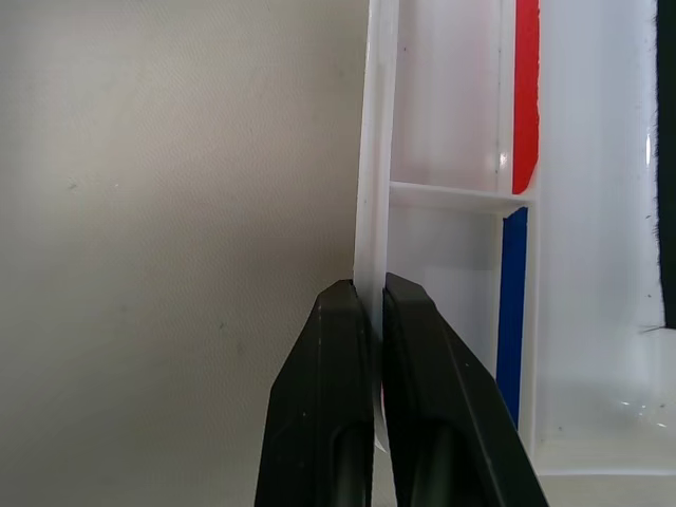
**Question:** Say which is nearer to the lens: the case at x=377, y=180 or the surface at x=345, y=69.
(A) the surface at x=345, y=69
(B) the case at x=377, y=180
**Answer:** (B)

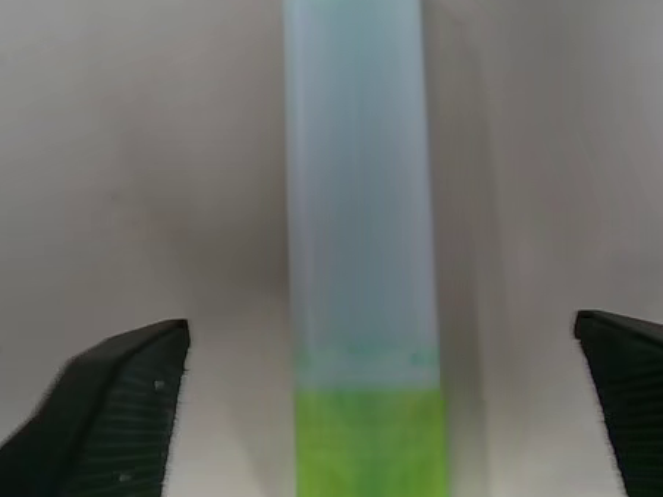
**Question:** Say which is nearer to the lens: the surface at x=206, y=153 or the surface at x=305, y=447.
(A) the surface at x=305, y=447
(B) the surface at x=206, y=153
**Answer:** (A)

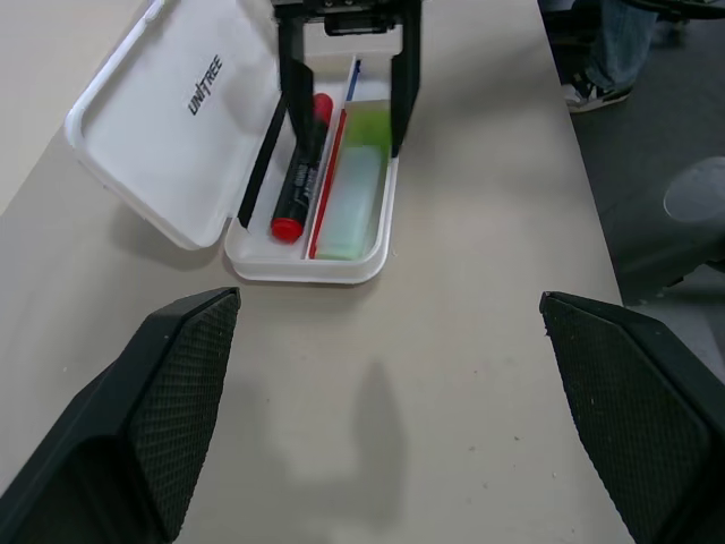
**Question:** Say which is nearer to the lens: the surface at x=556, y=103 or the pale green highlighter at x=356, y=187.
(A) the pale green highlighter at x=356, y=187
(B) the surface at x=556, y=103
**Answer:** (A)

